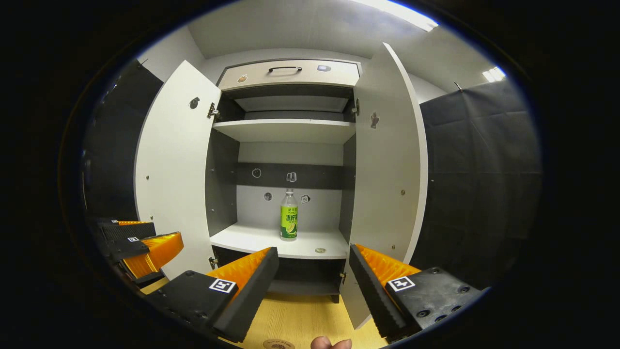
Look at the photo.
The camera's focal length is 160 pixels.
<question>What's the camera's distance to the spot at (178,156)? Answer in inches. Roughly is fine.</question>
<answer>11</answer>
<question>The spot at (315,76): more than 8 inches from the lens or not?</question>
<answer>yes</answer>
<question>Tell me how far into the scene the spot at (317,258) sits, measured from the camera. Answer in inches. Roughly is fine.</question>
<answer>17</answer>
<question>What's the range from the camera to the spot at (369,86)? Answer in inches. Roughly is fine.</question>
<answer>12</answer>
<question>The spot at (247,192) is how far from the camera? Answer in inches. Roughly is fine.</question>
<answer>28</answer>
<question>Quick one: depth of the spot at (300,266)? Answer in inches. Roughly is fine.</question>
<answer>26</answer>
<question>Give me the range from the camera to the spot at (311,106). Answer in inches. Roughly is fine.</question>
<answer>25</answer>
